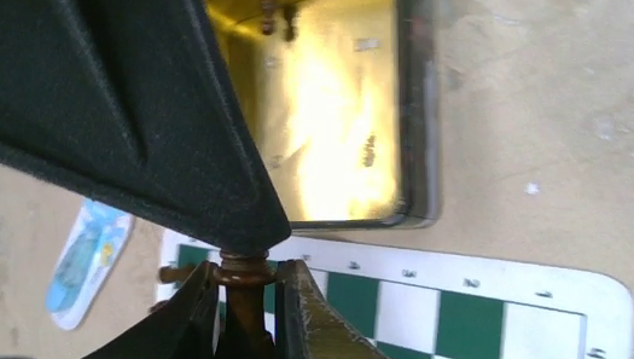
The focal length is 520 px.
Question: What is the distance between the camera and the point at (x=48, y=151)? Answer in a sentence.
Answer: The distance from the camera to the point at (x=48, y=151) is 0.097m.

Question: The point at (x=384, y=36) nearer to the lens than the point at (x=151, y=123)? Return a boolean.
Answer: false

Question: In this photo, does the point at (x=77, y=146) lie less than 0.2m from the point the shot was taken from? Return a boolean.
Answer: true

